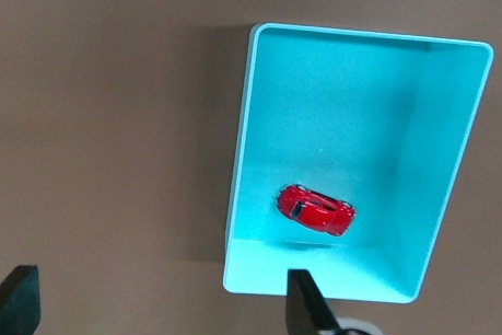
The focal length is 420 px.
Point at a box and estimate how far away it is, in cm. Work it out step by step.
Pixel: (448, 177)
Opposite edges: (344, 299), (370, 33)
Apparent size = sqrt((370 - 344)**2 + (299 - 33)**2) = 267 px
Real size ~ 32.5 cm
Distance from the camera = focal length * real size / apparent size = 420 * 32.5 / 267 = 51.1 cm
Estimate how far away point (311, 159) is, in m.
0.549
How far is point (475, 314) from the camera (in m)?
0.621
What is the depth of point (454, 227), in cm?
57.7
